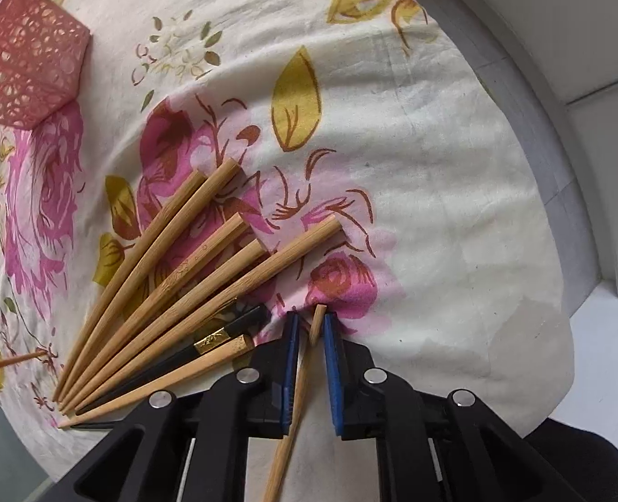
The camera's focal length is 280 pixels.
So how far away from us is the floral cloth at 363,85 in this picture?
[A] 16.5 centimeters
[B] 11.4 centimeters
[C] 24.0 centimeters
B
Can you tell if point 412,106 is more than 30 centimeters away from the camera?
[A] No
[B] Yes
A
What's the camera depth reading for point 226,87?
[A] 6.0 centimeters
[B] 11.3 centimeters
B
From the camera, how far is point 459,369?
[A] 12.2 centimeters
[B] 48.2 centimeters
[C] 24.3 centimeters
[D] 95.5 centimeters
A
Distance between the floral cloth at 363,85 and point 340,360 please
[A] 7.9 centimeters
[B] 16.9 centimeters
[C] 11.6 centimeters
C
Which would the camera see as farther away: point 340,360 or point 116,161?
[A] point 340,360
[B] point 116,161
B
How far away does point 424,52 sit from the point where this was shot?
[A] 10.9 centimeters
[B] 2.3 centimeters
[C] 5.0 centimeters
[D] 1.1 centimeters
A
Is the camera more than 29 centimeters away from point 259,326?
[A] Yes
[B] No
B
